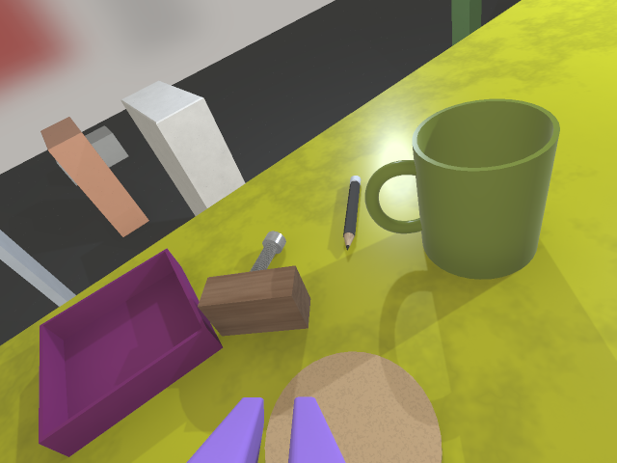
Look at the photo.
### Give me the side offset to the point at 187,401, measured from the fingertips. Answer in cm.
left 7.4 centimeters

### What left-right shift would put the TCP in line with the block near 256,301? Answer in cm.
left 2.6 centimeters

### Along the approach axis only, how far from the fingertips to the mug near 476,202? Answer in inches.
4.2 inches

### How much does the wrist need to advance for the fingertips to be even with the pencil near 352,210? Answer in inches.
8.8 inches

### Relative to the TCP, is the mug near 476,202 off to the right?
yes

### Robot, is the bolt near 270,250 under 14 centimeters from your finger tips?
no

